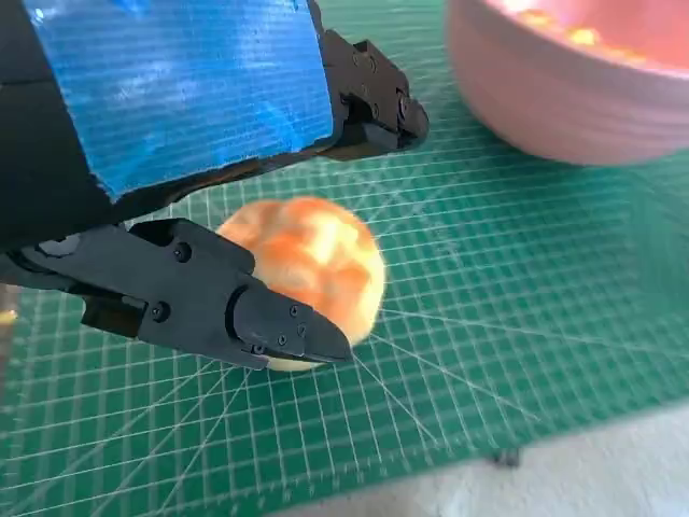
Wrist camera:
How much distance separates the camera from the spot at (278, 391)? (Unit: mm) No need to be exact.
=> 171
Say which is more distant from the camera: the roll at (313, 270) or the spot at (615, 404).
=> spot at (615, 404)
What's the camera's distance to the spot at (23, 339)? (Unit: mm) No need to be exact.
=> 172
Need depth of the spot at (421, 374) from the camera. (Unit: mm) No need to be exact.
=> 182
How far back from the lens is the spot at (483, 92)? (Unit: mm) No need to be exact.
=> 221
